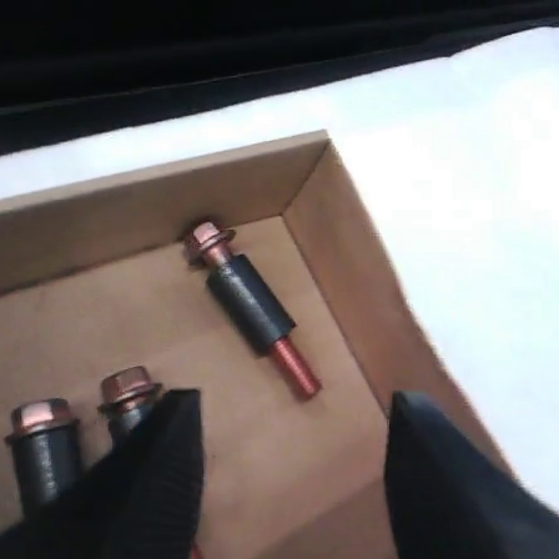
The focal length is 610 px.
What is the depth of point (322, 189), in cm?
21.4
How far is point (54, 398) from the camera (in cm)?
18.5
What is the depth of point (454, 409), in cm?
19.3
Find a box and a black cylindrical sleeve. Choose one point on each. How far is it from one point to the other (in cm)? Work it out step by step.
Box: pixel (35, 293), depth ≈ 19.4 cm
Black cylindrical sleeve: pixel (237, 286), depth ≈ 20.5 cm
Offset in the image plane ≈ 6.2 cm
Depth offset = 20.5 − 19.4 = 1.1 cm
Distance = √(offset in the image plane² + depth offset²) = √(6.2² + 1.1²) = 6.3 cm
